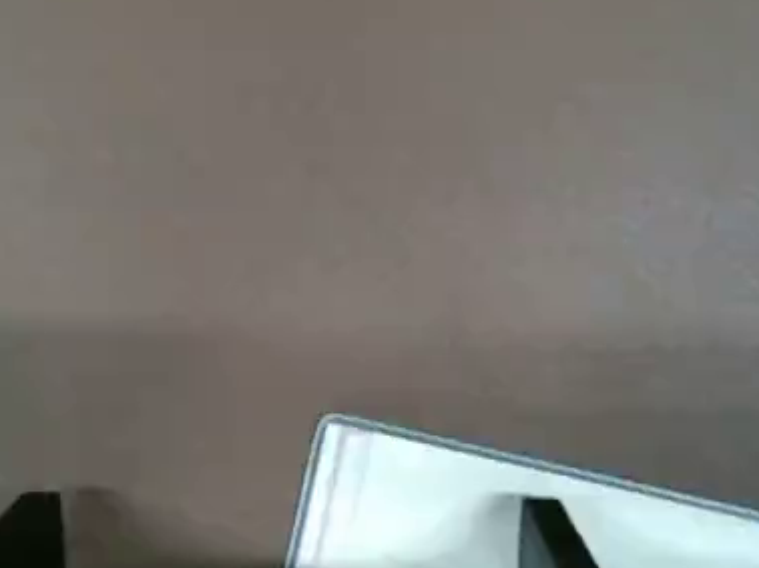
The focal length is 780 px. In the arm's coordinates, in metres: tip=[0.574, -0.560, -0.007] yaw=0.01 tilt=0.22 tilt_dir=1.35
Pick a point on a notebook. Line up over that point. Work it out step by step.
Notebook: pixel (424, 564)
Spot straight below the gripper: (295, 506)
Offset right in the image ≈ 0.024 m
Offset up in the image ≈ -0.008 m
Image right, in the arm's axes = (cos(yaw), sin(yaw)) = (cos(0.01), sin(0.01)) = (1.000, 0.010)
Image up, in the arm's axes = (-sin(yaw), cos(yaw)) = (-0.010, 1.000)
Move = offset right × image right + offset up × image up = 0.024 × (1.000, 0.010) + (-0.008) × (-0.010, 1.000) = (0.024, -0.008) m
Goal = tip + move = (0.574, -0.560) + (0.024, -0.008) = (0.598, -0.568) m
Distance to move = √(0.024² + (-0.008)²) = 0.025 m
Lined up before moving (within 0.02 m)? 0.025 ≥ 0.02, so no
